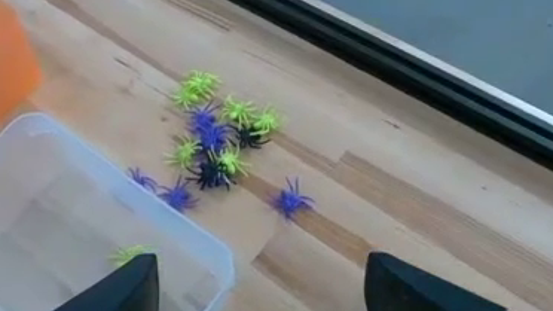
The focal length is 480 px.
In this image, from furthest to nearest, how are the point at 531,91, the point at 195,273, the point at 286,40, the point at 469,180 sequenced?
1. the point at 531,91
2. the point at 286,40
3. the point at 469,180
4. the point at 195,273

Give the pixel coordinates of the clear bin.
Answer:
(8, 273)

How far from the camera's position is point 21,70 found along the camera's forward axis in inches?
14.81

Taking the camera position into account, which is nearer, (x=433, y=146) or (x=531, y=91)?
(x=433, y=146)

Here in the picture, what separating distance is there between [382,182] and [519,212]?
3.68 inches

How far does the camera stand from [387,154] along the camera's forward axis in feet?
1.221

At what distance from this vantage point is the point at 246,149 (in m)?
0.374

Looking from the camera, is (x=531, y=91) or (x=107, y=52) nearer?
(x=107, y=52)

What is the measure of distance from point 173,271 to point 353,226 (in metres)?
0.130

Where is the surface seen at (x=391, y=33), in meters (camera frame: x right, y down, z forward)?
(0.342, -0.366, 1.537)

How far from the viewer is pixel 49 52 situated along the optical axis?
0.420 metres

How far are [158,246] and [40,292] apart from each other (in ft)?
0.292

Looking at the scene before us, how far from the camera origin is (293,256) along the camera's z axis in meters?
0.334

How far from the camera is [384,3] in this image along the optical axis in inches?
62.88

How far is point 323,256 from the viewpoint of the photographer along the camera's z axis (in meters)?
0.334

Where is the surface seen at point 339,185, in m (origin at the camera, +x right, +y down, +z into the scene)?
(0.045, 0.022, 0.360)

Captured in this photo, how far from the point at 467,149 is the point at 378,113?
7.0cm

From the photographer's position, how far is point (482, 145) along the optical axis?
37.5 cm
